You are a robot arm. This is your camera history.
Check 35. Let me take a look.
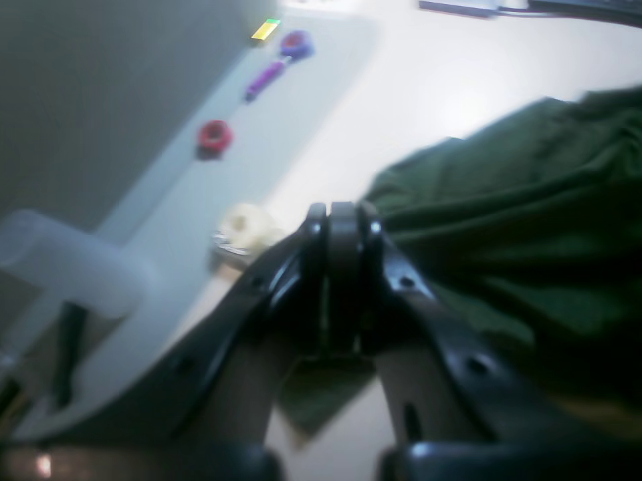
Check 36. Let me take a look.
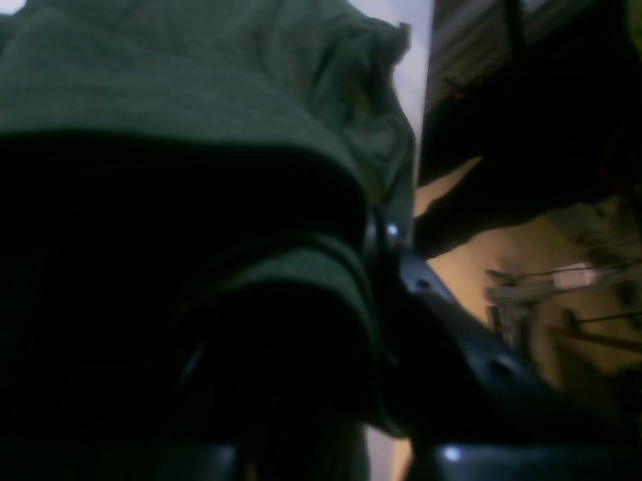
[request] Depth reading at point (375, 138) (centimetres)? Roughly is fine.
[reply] 28 cm
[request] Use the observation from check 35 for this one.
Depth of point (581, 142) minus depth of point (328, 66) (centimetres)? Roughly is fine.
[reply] -17 cm
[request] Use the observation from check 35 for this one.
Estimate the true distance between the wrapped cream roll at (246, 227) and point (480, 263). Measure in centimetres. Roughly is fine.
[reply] 24 cm
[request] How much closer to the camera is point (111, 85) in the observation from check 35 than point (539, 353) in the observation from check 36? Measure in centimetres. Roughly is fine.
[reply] 153 cm
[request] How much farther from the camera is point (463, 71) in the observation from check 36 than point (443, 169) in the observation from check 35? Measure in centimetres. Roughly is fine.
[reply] 43 cm
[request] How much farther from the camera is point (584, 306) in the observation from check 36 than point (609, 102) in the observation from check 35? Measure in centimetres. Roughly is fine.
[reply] 201 cm
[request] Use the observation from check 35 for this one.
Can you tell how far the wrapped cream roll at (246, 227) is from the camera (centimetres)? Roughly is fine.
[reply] 40 cm
